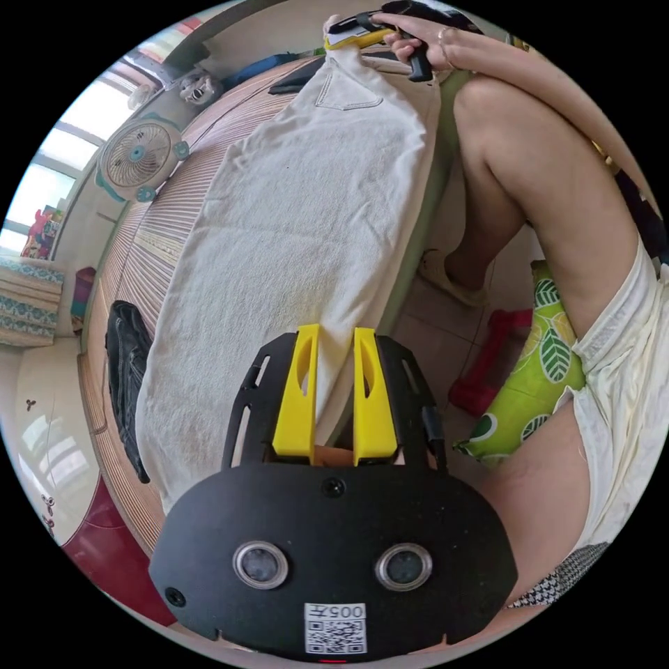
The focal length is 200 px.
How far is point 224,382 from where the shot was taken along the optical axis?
0.823ft

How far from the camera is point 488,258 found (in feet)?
1.444

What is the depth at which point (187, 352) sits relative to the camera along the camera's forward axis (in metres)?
0.255

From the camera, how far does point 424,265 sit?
29.11 inches

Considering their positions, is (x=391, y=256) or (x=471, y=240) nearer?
(x=391, y=256)

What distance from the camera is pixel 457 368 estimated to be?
75.2 centimetres

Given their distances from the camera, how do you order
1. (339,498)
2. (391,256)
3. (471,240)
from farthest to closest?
(471,240) > (391,256) > (339,498)

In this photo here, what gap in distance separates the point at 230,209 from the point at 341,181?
203 millimetres

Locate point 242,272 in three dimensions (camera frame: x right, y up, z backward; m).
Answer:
(-0.138, 0.098, -0.258)

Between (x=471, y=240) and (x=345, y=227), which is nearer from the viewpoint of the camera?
(x=345, y=227)

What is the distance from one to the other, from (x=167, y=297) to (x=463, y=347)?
3.222 feet

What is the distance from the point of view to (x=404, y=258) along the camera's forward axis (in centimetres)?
26.3

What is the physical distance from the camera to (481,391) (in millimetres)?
559

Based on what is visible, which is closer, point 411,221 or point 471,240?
point 411,221

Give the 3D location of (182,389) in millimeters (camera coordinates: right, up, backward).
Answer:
(-245, -80, -248)

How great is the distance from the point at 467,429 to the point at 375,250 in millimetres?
891

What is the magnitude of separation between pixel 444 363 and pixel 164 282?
98.7 centimetres

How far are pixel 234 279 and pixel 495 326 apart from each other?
894 millimetres

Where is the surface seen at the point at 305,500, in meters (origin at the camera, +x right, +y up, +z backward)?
(-0.009, -0.045, -0.044)

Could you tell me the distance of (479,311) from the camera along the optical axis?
0.733 meters

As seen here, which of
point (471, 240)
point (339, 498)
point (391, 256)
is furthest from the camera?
point (471, 240)

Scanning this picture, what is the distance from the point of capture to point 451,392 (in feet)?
2.379

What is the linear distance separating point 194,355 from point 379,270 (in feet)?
0.958
